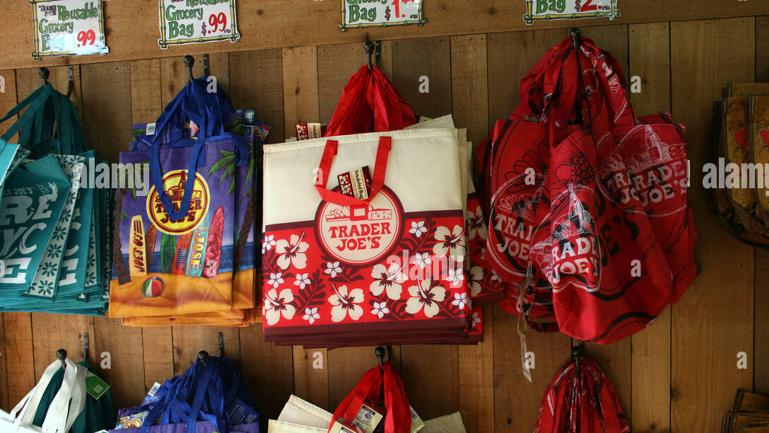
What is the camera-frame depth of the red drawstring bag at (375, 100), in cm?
153.7
